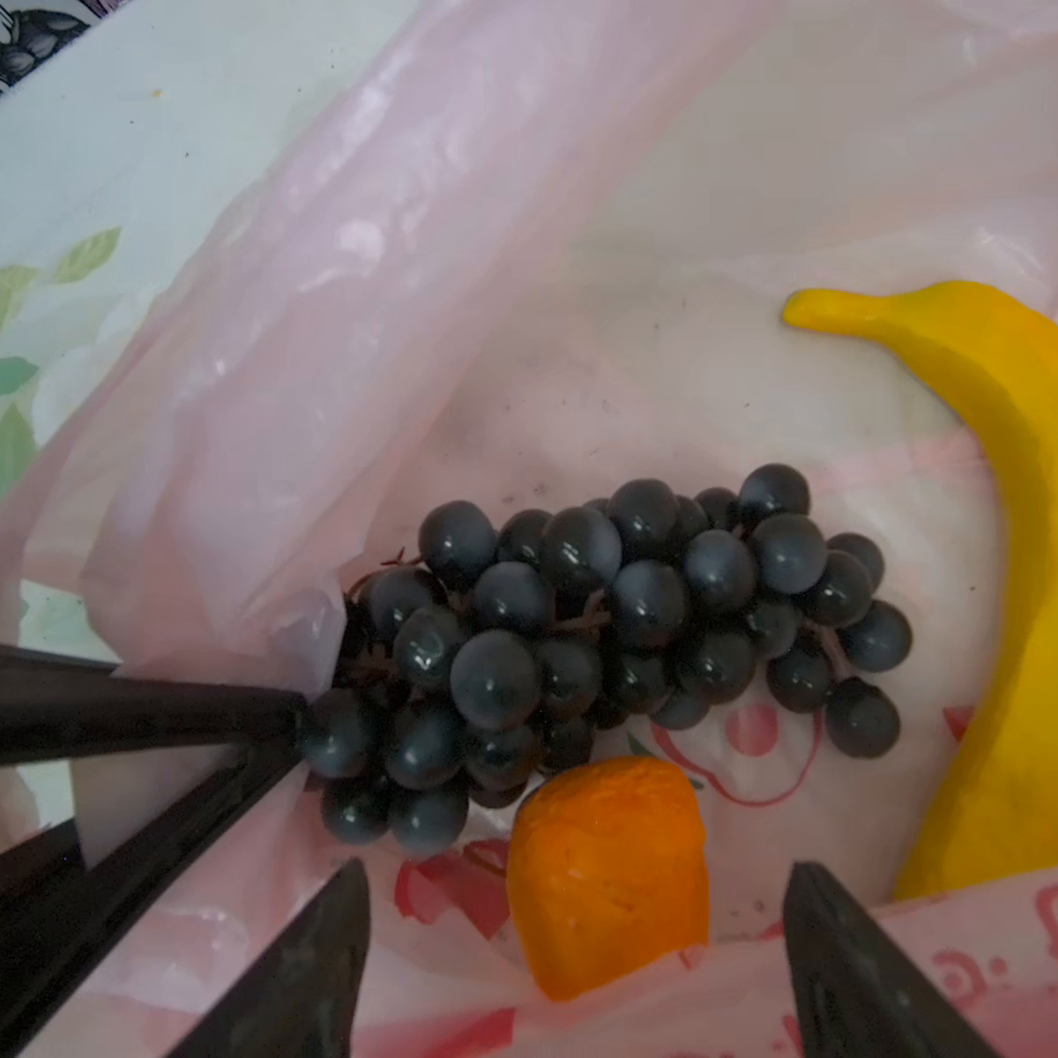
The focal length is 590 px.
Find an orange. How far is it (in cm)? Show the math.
Position in the image: (605, 850)
Edges: (509, 905), (704, 838)
Size in the image = sqrt((704 - 509)**2 + (905 - 838)**2) = 206 px
Physical size ~ 4.1 cm
Distance from the camera = focal length * physical size / size in the image = 590 * 4.1 / 206 = 11.7 cm
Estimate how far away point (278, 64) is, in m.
0.253
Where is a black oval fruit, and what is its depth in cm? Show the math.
Position in the image: (863, 721)
Edges: (825, 718), (898, 718)
Size in the image = 898 - 825 = 73 px
Physical size ~ 1.8 cm
Distance from the camera = focal length * physical size / size in the image = 590 * 1.8 / 73 = 14.5 cm
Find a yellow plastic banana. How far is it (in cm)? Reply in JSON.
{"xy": [1051, 420], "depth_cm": 15.6}
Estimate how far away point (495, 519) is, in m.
0.190
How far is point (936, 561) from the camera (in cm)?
17.6
